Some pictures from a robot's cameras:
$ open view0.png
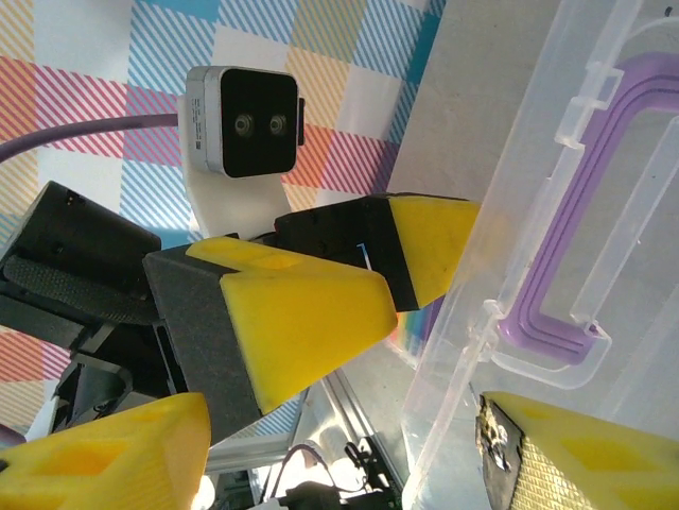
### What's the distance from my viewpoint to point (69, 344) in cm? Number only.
21.0

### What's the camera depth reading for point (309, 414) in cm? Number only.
77.7

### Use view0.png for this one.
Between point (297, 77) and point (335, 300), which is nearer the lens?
point (335, 300)

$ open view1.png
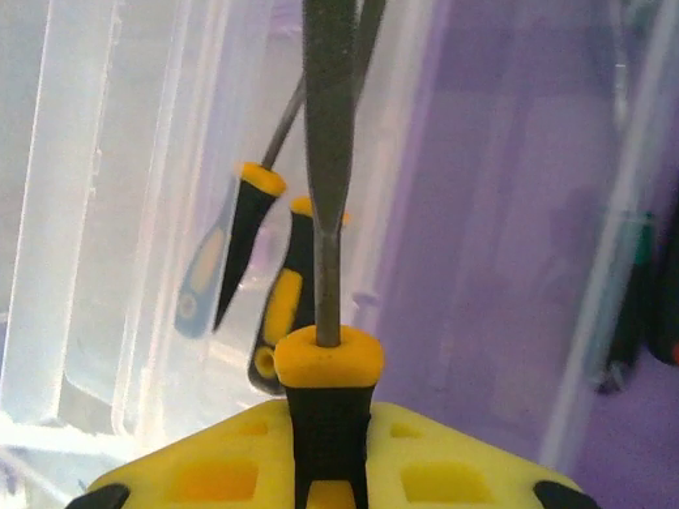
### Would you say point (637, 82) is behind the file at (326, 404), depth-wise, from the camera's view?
Yep.

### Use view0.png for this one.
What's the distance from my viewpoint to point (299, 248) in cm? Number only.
18.7

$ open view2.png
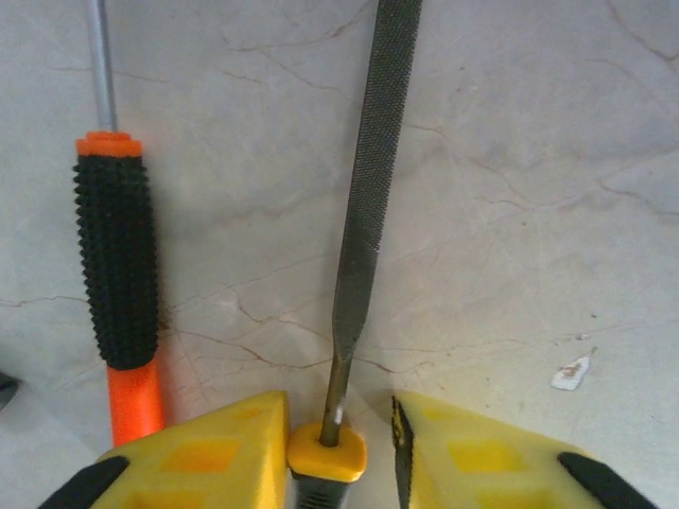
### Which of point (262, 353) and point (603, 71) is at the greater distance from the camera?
point (262, 353)

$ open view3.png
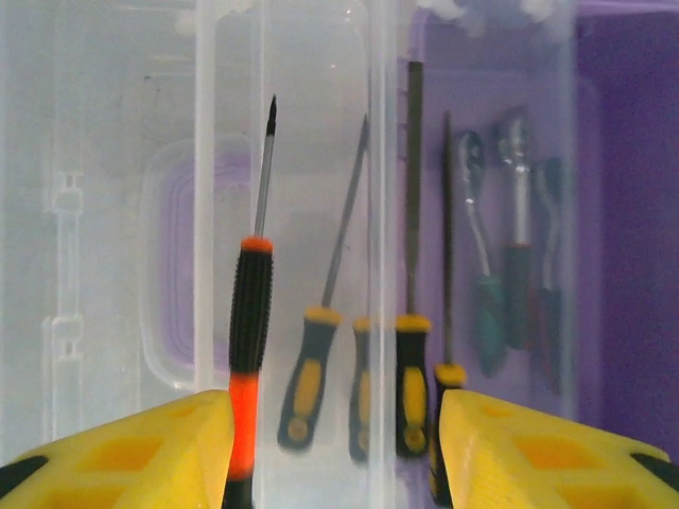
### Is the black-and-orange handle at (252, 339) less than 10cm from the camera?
Nope.

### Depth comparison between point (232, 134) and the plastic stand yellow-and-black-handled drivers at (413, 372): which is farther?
point (232, 134)

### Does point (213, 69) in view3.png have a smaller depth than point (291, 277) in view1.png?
Nope.

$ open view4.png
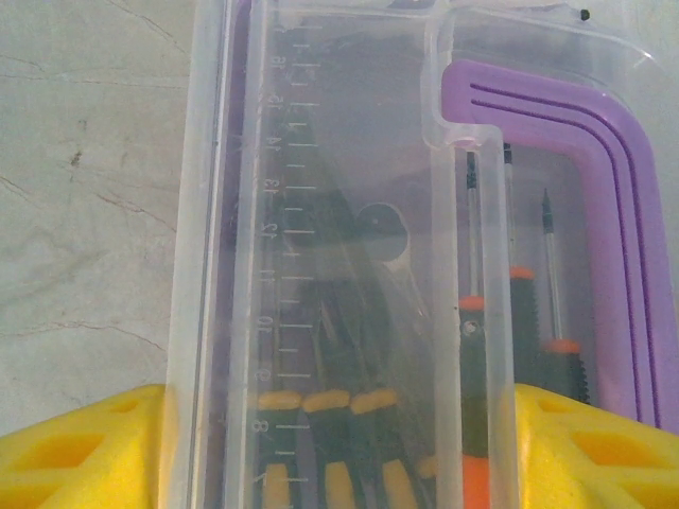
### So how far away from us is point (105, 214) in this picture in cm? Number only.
19.1

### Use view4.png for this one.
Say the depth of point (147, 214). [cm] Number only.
19.4

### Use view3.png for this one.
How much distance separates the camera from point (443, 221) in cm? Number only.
26.3

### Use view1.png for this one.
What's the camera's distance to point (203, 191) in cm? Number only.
16.1

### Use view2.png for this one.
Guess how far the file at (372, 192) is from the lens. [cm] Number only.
7.9

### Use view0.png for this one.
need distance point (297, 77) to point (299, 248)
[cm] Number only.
41.2

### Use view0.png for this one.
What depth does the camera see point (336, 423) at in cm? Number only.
67.5

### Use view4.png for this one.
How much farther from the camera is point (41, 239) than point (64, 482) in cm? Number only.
12.5

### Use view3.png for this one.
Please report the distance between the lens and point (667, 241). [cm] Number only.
22.3

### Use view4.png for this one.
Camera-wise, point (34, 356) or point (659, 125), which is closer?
point (34, 356)

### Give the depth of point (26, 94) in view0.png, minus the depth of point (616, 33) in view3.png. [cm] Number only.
22.1

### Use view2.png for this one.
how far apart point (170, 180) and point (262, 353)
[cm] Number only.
4.1

